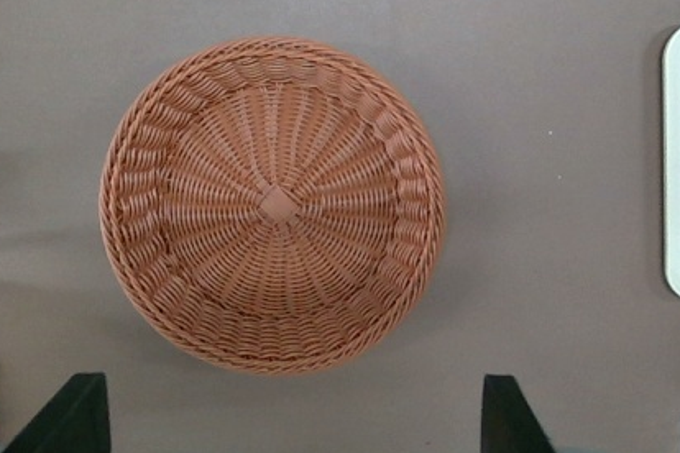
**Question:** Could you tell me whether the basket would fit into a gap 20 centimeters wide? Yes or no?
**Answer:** no

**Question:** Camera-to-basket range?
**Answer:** 58.2 centimeters

